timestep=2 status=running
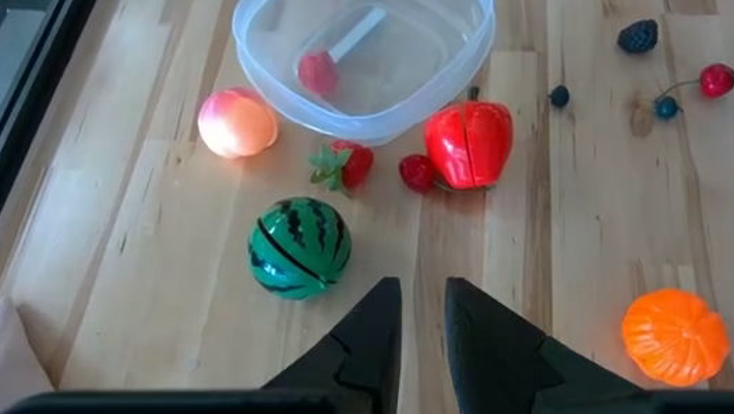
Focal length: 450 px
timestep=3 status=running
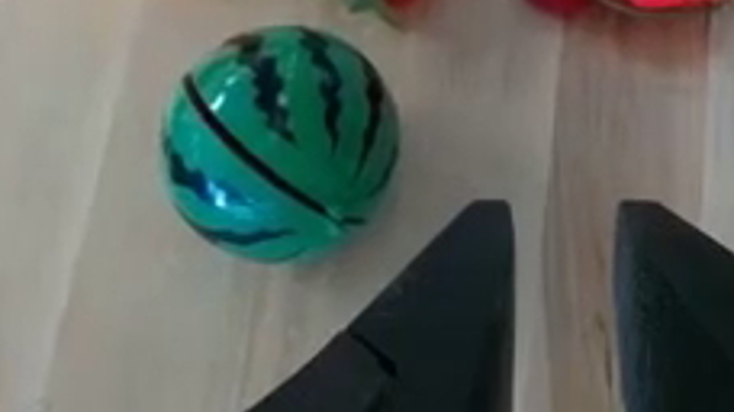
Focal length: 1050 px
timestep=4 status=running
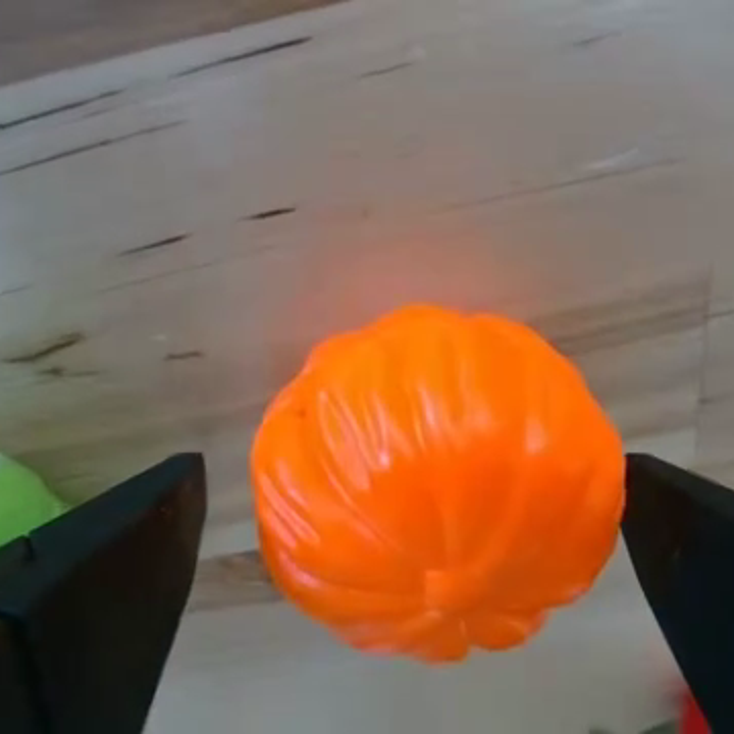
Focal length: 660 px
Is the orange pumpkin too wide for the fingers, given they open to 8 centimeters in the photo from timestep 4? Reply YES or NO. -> NO.
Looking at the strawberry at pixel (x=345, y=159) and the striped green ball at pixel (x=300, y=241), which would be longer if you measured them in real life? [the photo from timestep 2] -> The striped green ball.
